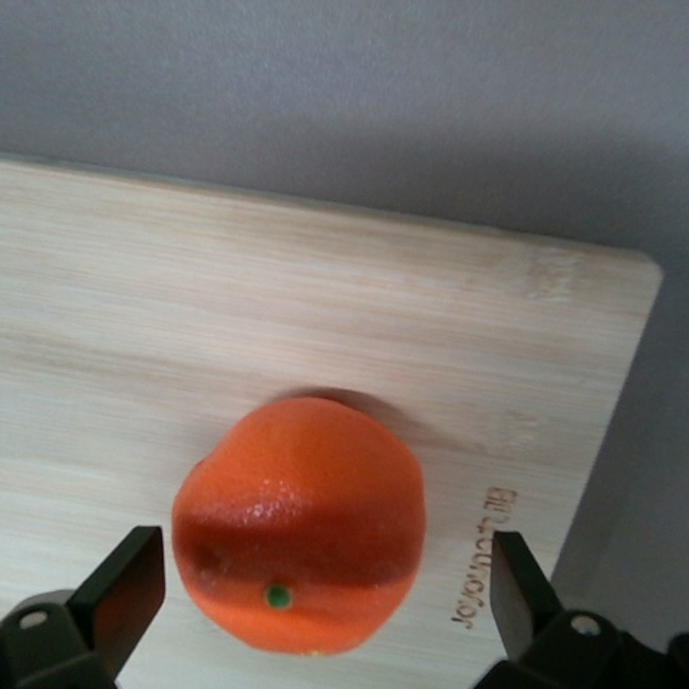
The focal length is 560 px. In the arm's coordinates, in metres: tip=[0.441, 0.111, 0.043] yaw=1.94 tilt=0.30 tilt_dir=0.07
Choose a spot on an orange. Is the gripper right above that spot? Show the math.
Orange: pixel (299, 520)
Spot straight below the gripper: (328, 560)
Offset right in the picture ≈ -0.005 m
Offset up in the picture ≈ 0.027 m
Picture right, in the arm's axes = (cos(yaw), sin(yaw)) = (cos(1.94), sin(1.94)) = (-0.361, 0.933)
Picture up, in the arm's axes = (-sin(yaw), cos(yaw)) = (-0.933, -0.361)
Move = offset right × picture right + offset up × picture up = -0.005 × (-0.361, 0.933) + 0.027 × (-0.933, -0.361) = (-0.023, -0.014) m
New position = tip + move = (0.441, 0.111) + (-0.023, -0.014) = (0.418, 0.097) m
Distance to move = √((-0.023)² + (-0.014)²) = 0.027 m
Lined up (within 0.02 m)? 0.027 ≥ 0.02, so no
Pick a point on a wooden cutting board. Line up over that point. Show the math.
Wooden cutting board: pixel (95, 322)
Spot straight below the gripper: (328, 560)
Offset right in the picture ≈ -0.079 m
Offset up in the picture ≈ 0.062 m
Picture right, in the arm's axes = (cos(yaw), sin(yaw)) = (cos(1.94), sin(1.94)) = (-0.361, 0.933)
Picture up, in the arm's axes = (-sin(yaw), cos(yaw)) = (-0.933, -0.361)
Move = offset right × picture right + offset up × picture up = -0.079 × (-0.361, 0.933) + 0.062 × (-0.933, -0.361) = (-0.029, -0.096) m
New position = tip + move = (0.441, 0.111) + (-0.029, -0.096) = (0.412, 0.015) m
Distance to move = √((-0.029)² + (-0.096)²) = 0.100 m
Lined up to begin with (within 0.02 m)? 0.100 ≥ 0.02, so no
